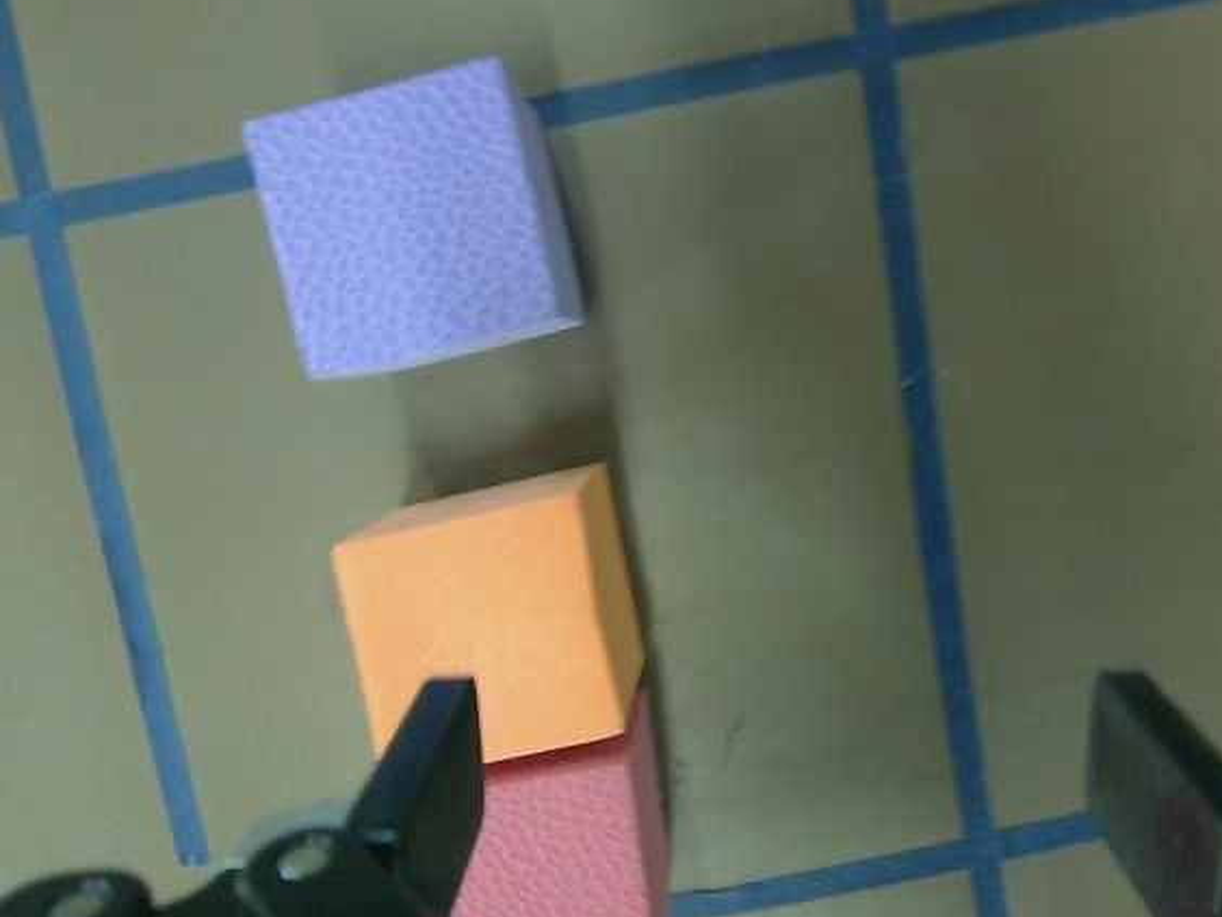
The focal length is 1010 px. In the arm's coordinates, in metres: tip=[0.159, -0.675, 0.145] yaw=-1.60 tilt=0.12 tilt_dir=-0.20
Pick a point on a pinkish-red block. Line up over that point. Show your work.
Pinkish-red block: pixel (566, 889)
Going straight down, the gripper lands at: (751, 536)
Gap right in the image ~ -0.048 m
Gap up in the image ~ -0.078 m
Image right, in the arm's axes = (cos(yaw), sin(yaw)) = (cos(-1.60), sin(-1.60)) = (-0.029, -1.000)
Image up, in the arm's axes = (-sin(yaw), cos(yaw)) = (1.000, -0.029)
Move = gap right * image right + gap up * image up = -0.048 * (-0.029, -1.000) + (-0.078) * (1.000, -0.029) = (-0.077, 0.050) m
Goal = tip + move = (0.159, -0.675) + (-0.077, 0.050) = (0.082, -0.625) m
Length of the move = sqrt((-0.077)**2 + 0.050**2) = 0.092 m
Already lined up (within 0.02 m)? 0.092 >= 0.02, so no
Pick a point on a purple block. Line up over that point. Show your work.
Purple block: pixel (406, 191)
Going straight down, the gripper lands at: (751, 536)
Gap right in the image ~ -0.078 m
Gap up in the image ~ 0.090 m
Image right, in the arm's axes = (cos(yaw), sin(yaw)) = (cos(-1.60), sin(-1.60)) = (-0.029, -1.000)
Image up, in the arm's axes = (-sin(yaw), cos(yaw)) = (1.000, -0.029)
Move = gap right * image right + gap up * image up = -0.078 * (-0.029, -1.000) + 0.090 * (1.000, -0.029) = (0.092, 0.075) m
Goal = tip + move = (0.159, -0.675) + (0.092, 0.075) = (0.251, -0.600) m
Length of the move = sqrt(0.092**2 + 0.075**2) = 0.119 m
Already lined up (within 0.02 m)? 0.119 >= 0.02, so no
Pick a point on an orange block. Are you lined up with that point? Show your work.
Orange block: pixel (499, 586)
Going straight down, the gripper lands at: (751, 536)
Gap right in the image ~ -0.061 m
Gap up in the image ~ 0.000 m
Image right, in the arm's axes = (cos(yaw), sin(yaw)) = (cos(-1.60), sin(-1.60)) = (-0.029, -1.000)
Image up, in the arm's axes = (-sin(yaw), cos(yaw)) = (1.000, -0.029)
Move = gap right * image right + gap up * image up = -0.061 * (-0.029, -1.000) + 0.000 * (1.000, -0.029) = (0.002, 0.061) m
Goal = tip + move = (0.159, -0.675) + (0.002, 0.061) = (0.161, -0.614) m
Length of the move = sqrt(0.002**2 + 0.061**2) = 0.061 m
Lined up (within 0.02 m)? 0.061 >= 0.02, so no
